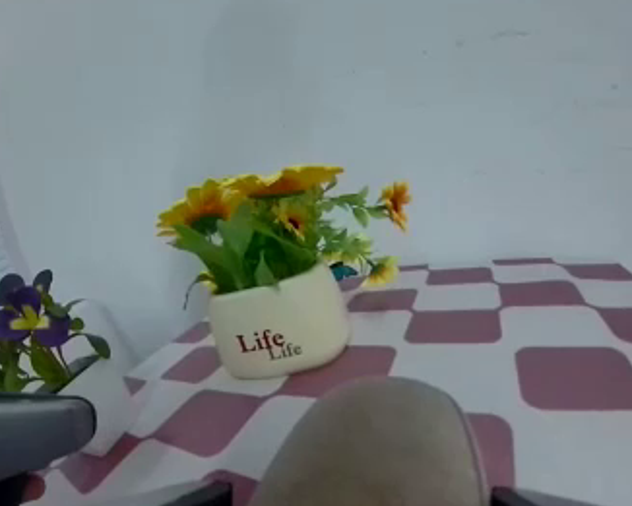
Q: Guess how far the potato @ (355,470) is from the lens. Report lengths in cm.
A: 6.2cm.
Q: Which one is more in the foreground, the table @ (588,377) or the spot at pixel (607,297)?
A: It looks like the table @ (588,377) is nearer.
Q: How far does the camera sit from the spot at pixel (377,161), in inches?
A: It's 17.5in away.
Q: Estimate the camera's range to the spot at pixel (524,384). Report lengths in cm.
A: The depth is 13.7cm.
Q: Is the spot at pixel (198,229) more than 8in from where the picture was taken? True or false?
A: true
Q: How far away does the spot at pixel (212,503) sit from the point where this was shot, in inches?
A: Approximately 2.4in.
